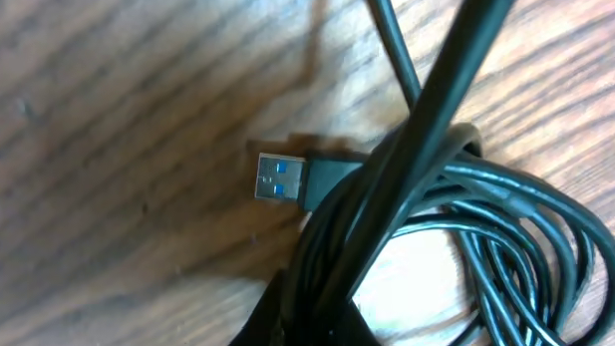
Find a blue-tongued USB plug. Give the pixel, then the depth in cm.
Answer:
(283,179), 9.0 cm

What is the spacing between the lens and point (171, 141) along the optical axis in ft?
0.273

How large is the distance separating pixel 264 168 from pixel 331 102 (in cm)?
2.5

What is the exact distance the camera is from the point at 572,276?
0.346 feet

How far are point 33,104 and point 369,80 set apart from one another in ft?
0.268

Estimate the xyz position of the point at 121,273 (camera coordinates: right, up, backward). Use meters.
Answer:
(-0.053, -0.029, -0.092)

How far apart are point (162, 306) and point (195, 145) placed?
5.1 centimetres

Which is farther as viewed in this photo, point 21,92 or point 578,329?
point 578,329

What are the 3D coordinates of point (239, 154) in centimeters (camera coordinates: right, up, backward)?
(-1.8, 0.5, -8.7)

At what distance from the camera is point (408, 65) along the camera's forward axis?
8.7 cm

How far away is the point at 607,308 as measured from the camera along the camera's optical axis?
0.115 meters

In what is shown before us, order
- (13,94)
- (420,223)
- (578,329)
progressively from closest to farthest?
(13,94), (420,223), (578,329)

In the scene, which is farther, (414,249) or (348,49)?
(414,249)

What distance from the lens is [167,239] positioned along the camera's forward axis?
9.1 centimetres

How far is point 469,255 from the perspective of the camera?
4.08 inches

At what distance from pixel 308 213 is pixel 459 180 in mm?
42

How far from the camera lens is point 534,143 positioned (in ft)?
0.335

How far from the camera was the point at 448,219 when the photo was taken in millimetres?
96
